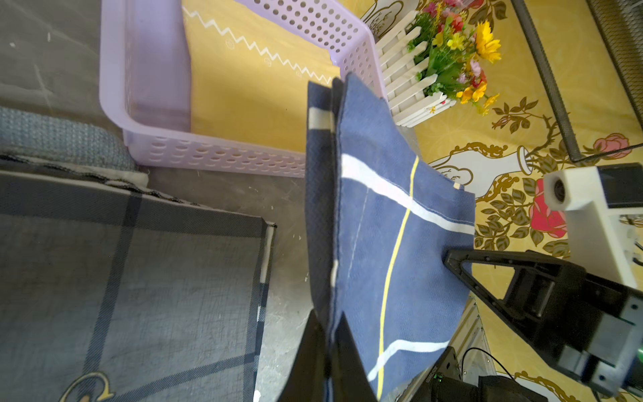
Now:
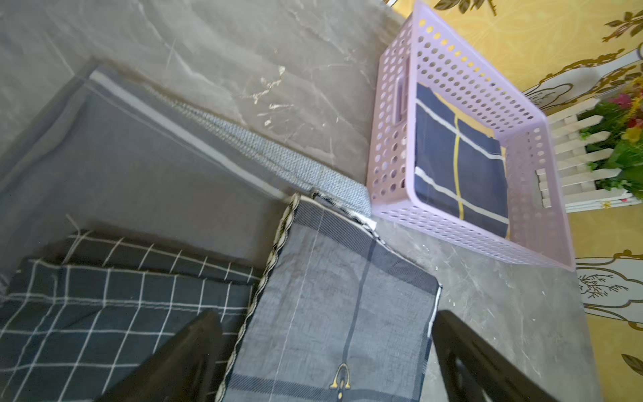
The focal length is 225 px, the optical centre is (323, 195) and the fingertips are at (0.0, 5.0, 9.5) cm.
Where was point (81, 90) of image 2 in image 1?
out of view
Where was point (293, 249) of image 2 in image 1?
out of view
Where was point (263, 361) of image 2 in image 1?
out of view
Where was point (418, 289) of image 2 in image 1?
[234, 237]
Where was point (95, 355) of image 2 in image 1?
out of view
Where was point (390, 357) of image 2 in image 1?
[207, 324]
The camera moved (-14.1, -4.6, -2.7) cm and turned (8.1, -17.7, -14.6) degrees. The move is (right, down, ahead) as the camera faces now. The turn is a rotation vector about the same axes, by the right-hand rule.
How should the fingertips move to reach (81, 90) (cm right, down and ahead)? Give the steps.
In image 1: out of view, so can't triangulate
Estimated depth ≈ 16.4 cm
Right of the camera ≈ -17.7 cm
Down from the camera ≈ -7.2 cm
Offset = (right, down, depth) - fingertips = (-17.7, -7.2, 16.4) - (0.0, 5.0, 9.5) = (-17.7, -12.2, 6.9) cm
Would closing now pinch that exact spot? no
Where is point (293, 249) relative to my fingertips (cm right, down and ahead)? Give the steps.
In image 1: out of view, so can't triangulate
Estimated depth ≈ 18.5 cm
Right of the camera ≈ -2.4 cm
Down from the camera ≈ 4.2 cm
Offset = (right, down, depth) - fingertips = (-2.4, 4.2, 18.5) - (0.0, 5.0, 9.5) = (-2.4, -0.8, 9.0) cm
Would closing now pinch that exact spot? no
